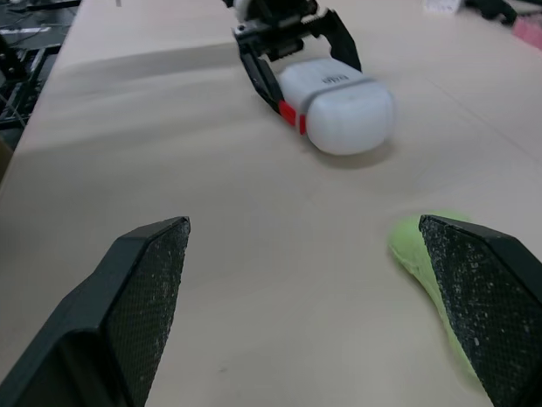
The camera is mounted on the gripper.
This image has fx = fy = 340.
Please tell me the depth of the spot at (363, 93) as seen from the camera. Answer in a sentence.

The spot at (363, 93) lies at roughly 0.239 metres from the camera.

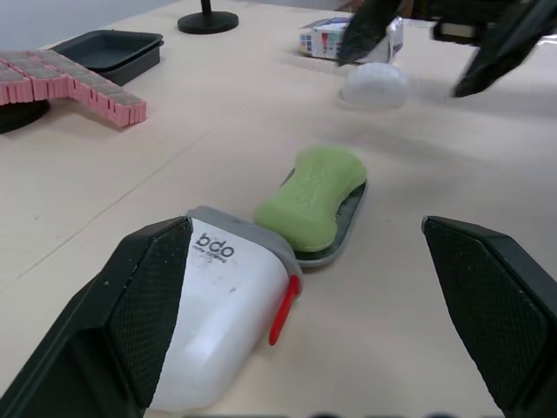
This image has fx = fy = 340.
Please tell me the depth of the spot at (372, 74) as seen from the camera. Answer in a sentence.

The spot at (372, 74) lies at roughly 0.326 metres from the camera.

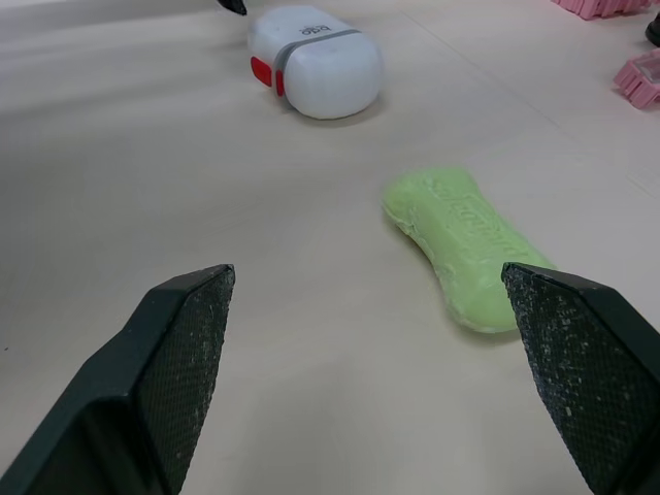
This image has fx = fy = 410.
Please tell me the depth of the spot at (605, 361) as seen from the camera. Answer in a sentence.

The spot at (605, 361) lies at roughly 0.065 metres from the camera.

